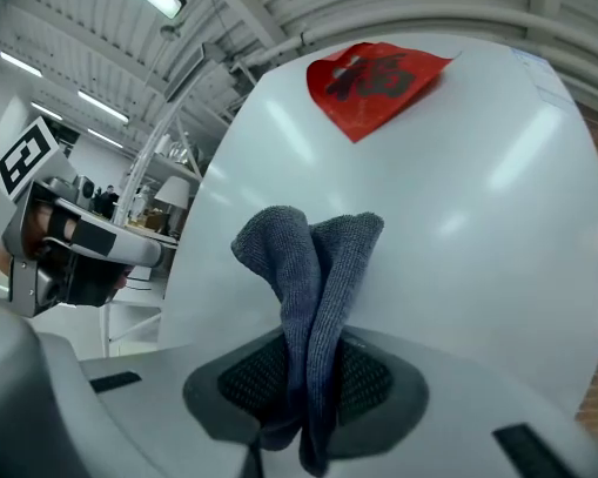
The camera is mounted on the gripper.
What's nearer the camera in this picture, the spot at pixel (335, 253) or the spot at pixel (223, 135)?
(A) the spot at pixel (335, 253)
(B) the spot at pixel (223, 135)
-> A
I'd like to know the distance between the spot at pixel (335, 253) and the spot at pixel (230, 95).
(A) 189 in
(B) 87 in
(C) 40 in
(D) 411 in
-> B
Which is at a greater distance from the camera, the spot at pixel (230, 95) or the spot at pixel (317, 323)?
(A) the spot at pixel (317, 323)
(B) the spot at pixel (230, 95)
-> B
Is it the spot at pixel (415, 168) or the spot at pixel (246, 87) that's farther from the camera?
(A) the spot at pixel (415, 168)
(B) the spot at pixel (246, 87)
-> B
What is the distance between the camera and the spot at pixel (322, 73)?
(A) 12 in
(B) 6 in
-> B
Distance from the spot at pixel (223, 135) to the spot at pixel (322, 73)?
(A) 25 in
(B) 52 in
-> B
